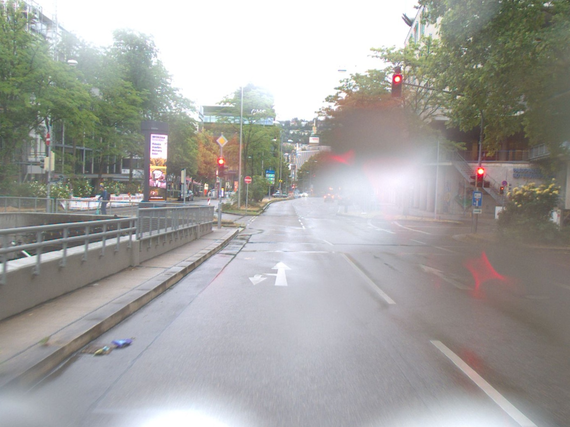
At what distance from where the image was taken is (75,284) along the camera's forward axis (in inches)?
388

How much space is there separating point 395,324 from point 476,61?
58.6 ft

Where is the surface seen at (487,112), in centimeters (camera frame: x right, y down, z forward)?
(827, -392, 2663)

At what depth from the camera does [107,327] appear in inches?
306

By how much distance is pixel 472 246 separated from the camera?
2379 cm

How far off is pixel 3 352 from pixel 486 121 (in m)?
28.8

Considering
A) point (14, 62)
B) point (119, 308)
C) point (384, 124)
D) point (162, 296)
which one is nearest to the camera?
point (119, 308)

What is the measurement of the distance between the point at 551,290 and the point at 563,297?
732 millimetres

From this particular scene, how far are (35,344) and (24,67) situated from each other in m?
41.3

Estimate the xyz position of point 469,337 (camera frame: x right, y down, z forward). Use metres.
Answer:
(2.21, 1.42, 7.85)

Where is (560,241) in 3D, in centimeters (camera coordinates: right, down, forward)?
(978, 94, 2311)

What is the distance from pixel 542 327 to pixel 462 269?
23.3ft

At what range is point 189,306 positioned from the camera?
32.0ft

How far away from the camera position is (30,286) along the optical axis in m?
8.06

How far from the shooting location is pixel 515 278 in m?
14.1

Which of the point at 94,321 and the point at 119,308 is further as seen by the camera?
the point at 119,308

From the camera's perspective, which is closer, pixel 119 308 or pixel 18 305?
pixel 18 305

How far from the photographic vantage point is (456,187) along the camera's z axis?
63.2 meters

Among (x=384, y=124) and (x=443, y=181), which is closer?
(x=384, y=124)

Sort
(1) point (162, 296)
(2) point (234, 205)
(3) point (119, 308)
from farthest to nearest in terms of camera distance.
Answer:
(2) point (234, 205), (1) point (162, 296), (3) point (119, 308)

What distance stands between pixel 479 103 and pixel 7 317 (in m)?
22.2

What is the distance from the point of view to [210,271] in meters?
14.7

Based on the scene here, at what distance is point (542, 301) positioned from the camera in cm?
1081
